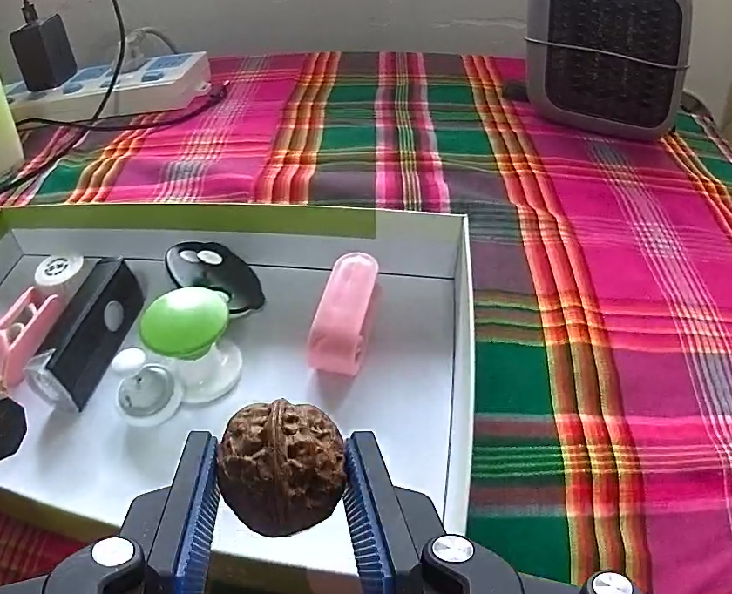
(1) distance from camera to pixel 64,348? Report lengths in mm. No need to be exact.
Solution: Approximately 178 millimetres
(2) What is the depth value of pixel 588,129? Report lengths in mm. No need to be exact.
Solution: Approximately 351 millimetres
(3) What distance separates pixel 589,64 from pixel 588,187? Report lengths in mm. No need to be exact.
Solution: Approximately 93 millimetres
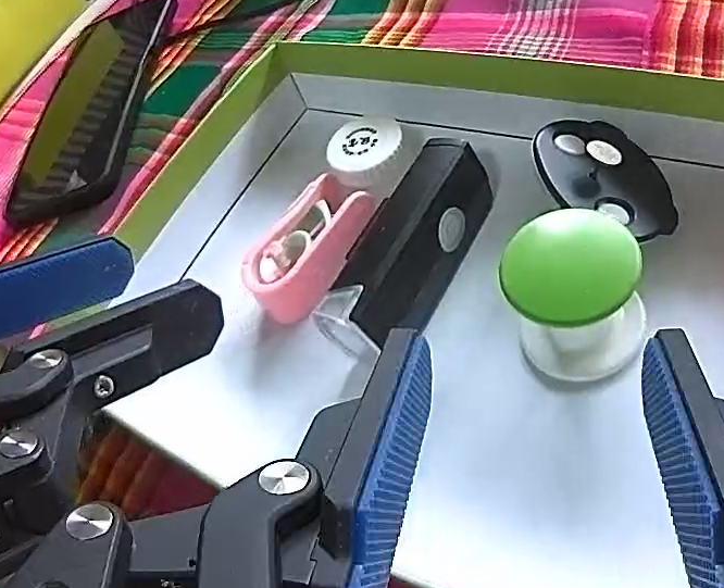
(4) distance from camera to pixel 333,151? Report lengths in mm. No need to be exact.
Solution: Approximately 217 millimetres
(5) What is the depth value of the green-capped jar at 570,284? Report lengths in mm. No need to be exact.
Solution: Approximately 145 millimetres
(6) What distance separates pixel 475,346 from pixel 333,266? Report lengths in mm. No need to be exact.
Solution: Approximately 51 millimetres
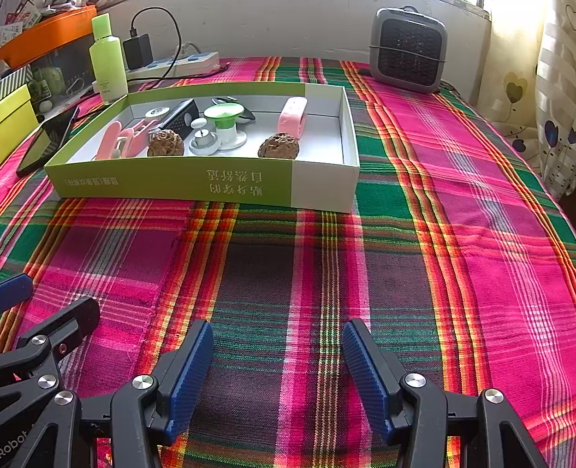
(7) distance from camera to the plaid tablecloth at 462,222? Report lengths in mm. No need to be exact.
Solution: Approximately 175 millimetres
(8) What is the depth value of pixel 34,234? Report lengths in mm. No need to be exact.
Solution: Approximately 163 millimetres
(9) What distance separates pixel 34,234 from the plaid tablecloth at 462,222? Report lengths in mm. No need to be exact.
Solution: Approximately 331 millimetres
